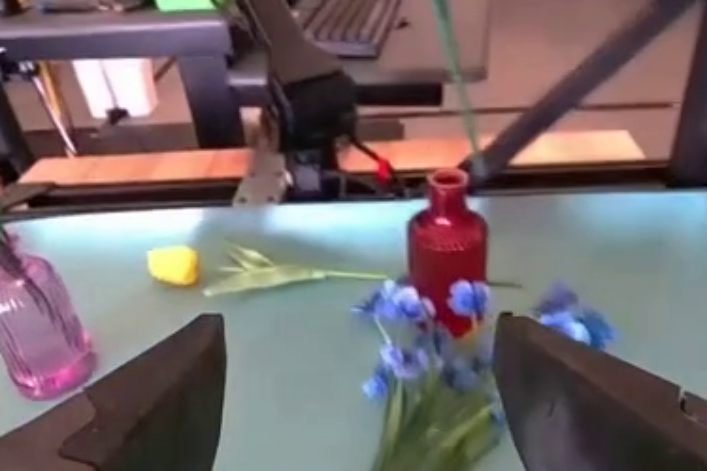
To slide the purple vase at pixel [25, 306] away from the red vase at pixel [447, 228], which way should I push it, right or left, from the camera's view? left
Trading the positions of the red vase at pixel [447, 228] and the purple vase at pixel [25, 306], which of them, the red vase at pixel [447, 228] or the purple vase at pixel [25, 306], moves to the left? the red vase
